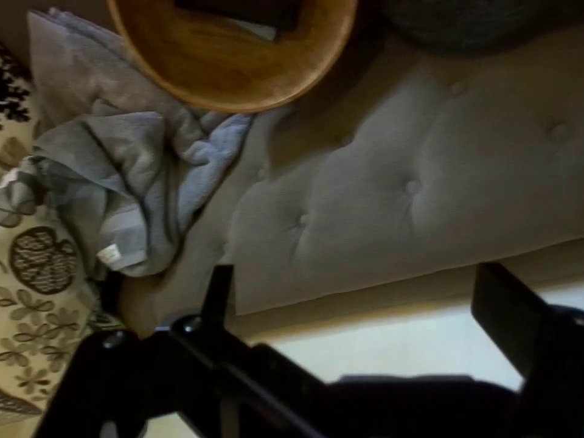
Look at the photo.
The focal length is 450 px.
What is the distance between the camera and the spot at x=286, y=407? (in cm) 7.9 cm.
Which one's nearer, the grey cloth located at x=131, y=164 or the spot at x=345, y=324? The spot at x=345, y=324.
Would you say the spot at x=68, y=252 or the spot at x=171, y=33 is farther from the camera? The spot at x=68, y=252.
What distance is the sofa backrest located at x=465, y=201 from the camera at? (in cm) 49.4 cm.
